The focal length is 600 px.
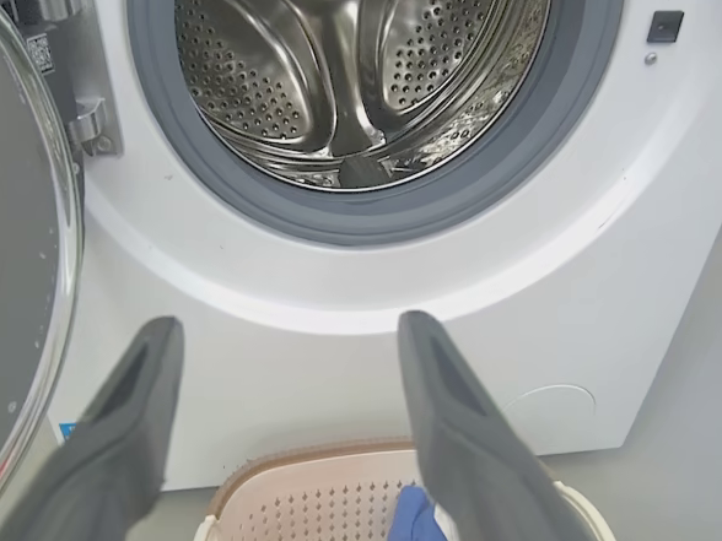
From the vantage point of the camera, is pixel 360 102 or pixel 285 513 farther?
pixel 360 102

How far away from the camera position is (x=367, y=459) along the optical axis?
1.797 feet

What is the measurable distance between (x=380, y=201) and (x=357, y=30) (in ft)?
1.220

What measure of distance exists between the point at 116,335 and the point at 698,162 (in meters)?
0.498

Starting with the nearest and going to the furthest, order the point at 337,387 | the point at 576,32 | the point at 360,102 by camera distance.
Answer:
the point at 576,32 → the point at 337,387 → the point at 360,102

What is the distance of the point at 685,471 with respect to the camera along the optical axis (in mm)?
718

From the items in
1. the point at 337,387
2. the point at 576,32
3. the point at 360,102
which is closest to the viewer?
the point at 576,32

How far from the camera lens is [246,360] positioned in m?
0.539

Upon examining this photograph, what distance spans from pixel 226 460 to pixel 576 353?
14.55 inches

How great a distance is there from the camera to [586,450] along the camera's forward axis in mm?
702

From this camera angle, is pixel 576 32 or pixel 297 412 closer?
pixel 576 32

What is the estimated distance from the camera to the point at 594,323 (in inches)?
22.92

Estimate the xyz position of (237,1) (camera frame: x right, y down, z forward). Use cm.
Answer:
(-15.3, -33.1, 73.8)

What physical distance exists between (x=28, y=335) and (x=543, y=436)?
1.782 feet

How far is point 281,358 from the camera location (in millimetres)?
545

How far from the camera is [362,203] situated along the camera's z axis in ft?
1.688

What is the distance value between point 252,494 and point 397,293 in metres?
0.219

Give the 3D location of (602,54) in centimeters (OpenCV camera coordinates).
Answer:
(17.6, -15.8, 45.6)

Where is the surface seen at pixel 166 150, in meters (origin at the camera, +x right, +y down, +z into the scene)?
(-0.146, -0.090, 0.443)

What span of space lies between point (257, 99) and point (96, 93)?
1.351 feet

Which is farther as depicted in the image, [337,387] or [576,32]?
[337,387]

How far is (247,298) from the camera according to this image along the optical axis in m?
0.520

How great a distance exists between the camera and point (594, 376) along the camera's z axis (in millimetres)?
626
